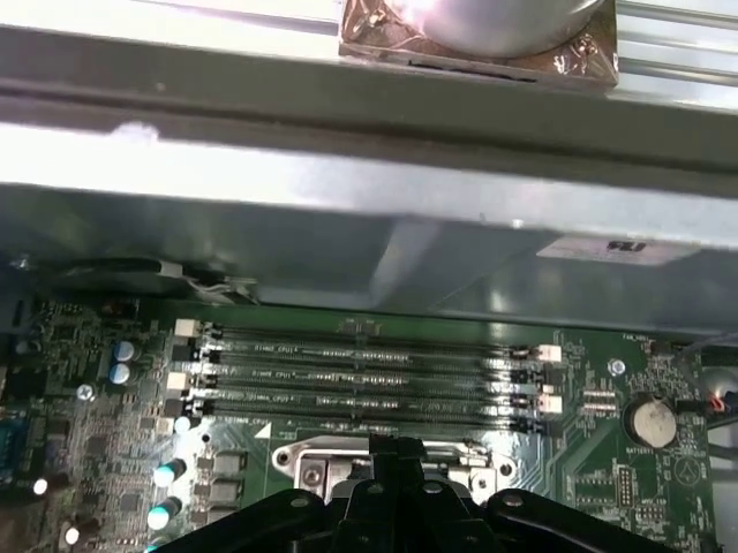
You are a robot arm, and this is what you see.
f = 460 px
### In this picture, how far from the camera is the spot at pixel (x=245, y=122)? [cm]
5.5 cm, roughly.

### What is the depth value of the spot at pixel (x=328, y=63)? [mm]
I'd say 56 mm.

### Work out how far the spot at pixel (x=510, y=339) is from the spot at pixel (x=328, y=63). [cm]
That's roughly 17.5 cm.

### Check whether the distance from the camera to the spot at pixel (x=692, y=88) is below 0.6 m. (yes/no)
Yes

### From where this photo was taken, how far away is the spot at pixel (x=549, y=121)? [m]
Maybe 0.058 m.

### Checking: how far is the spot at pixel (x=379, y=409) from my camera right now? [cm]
About 19.6 cm from the camera.

